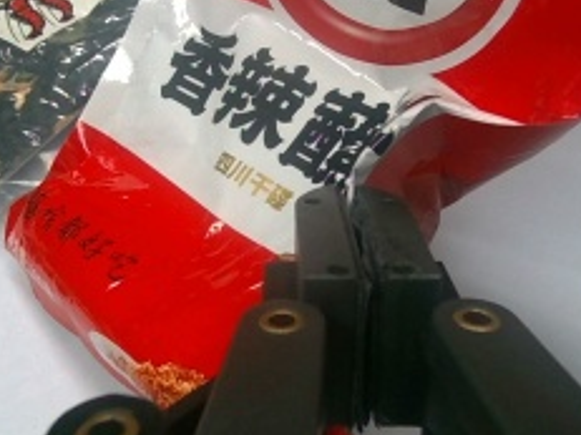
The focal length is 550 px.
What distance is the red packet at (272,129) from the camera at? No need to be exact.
5 inches.
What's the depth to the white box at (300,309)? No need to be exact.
I can't spot any white box.
